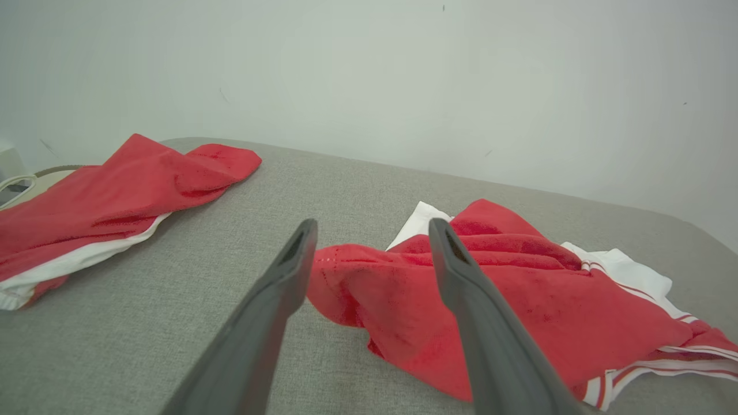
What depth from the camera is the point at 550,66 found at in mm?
512

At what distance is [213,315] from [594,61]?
705 millimetres

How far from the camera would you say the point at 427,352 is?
161mm

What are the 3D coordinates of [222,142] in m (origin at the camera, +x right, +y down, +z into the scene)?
(-0.237, -0.094, 0.460)

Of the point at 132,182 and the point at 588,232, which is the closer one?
the point at 132,182

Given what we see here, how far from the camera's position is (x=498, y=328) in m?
0.062

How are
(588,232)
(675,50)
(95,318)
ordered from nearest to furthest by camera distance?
(95,318), (588,232), (675,50)

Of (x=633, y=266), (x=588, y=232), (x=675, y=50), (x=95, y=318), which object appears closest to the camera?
(x=95, y=318)

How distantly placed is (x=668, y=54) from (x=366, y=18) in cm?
57.3

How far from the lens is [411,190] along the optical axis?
15.19 inches

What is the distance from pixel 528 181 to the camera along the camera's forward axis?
638 mm

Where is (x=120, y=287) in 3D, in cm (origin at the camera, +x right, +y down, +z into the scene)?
(-18.6, 6.7, 20.6)

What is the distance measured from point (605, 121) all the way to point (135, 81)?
94.8cm

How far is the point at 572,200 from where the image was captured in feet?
1.548

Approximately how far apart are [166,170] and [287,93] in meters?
0.346

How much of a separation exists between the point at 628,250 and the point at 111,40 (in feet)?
2.956

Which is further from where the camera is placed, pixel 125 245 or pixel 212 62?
pixel 212 62

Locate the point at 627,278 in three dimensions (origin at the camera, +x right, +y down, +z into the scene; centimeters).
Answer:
(27.1, 8.2, 28.0)

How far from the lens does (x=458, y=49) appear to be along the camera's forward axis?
501mm

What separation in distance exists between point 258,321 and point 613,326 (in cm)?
26.2

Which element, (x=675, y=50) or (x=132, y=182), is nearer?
(x=132, y=182)

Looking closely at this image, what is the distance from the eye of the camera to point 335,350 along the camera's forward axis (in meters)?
0.193

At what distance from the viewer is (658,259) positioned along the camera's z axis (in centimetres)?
35.2
